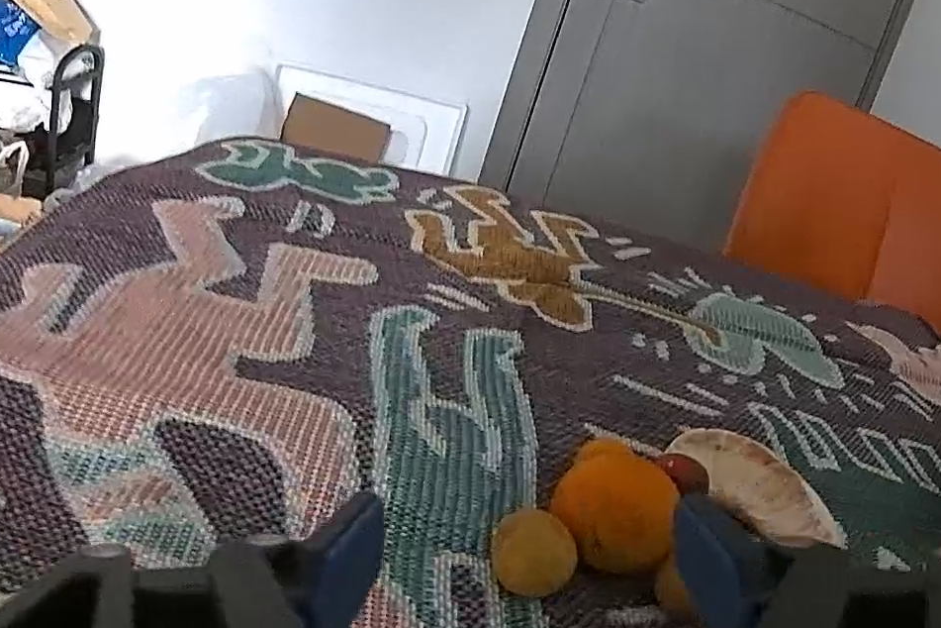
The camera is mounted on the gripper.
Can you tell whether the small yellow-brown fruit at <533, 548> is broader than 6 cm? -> No
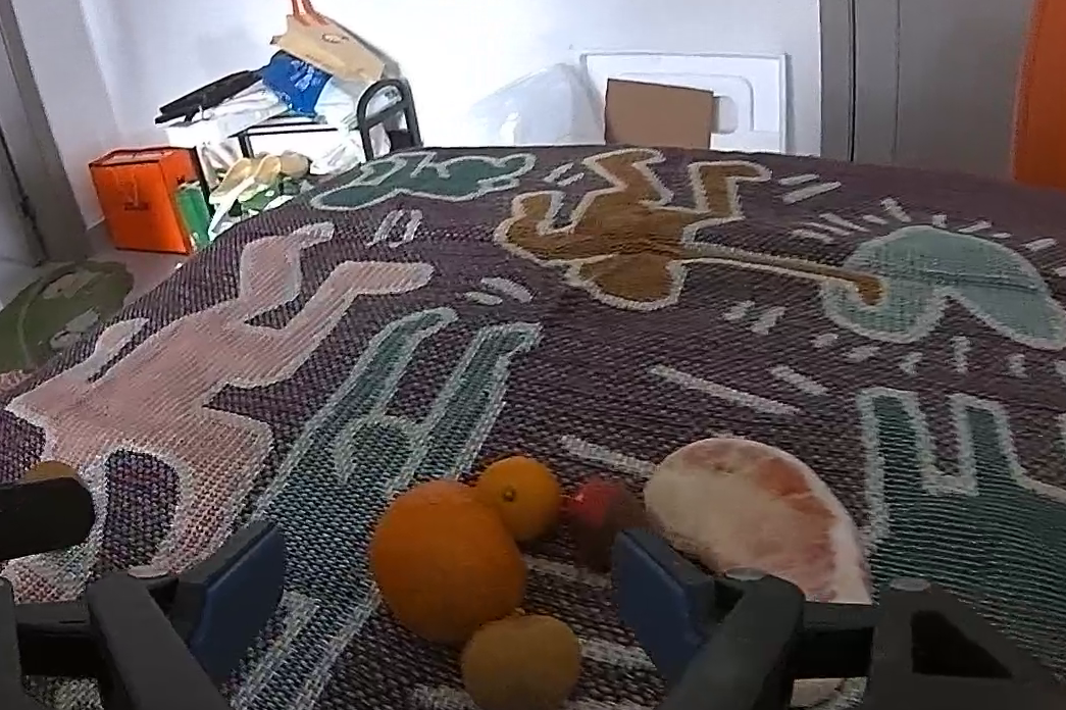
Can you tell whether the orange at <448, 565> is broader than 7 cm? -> No
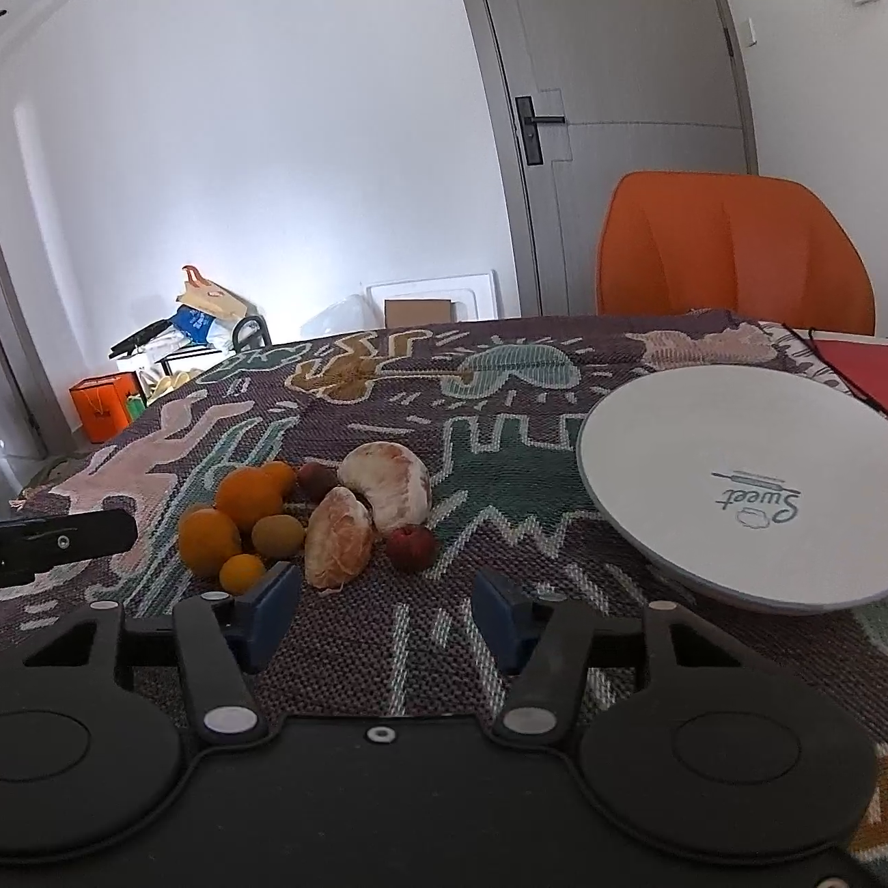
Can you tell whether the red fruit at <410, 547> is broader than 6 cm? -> No
